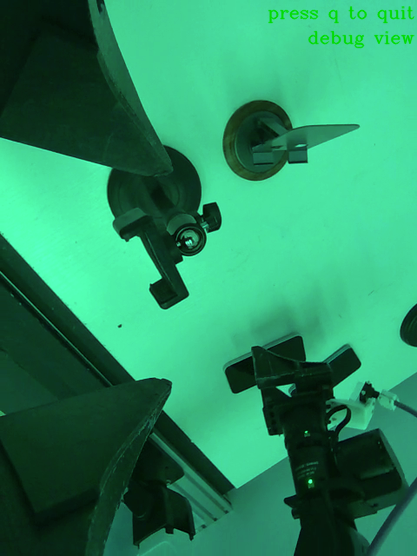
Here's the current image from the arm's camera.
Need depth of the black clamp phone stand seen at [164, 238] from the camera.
The depth is 24.7 cm.
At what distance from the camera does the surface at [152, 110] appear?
I'd say 37.3 cm.
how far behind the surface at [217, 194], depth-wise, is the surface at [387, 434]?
The surface at [387, 434] is farther by 29.2 cm.
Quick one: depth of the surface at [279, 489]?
Roughly 74.7 cm from the viewpoint.
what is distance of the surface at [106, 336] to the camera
It's roughly 48.0 cm from the lens.
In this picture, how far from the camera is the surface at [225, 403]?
Roughly 60.9 cm.
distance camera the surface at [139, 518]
Depth: 47.7 cm.
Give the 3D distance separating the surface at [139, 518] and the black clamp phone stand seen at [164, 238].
About 43.8 cm apart.
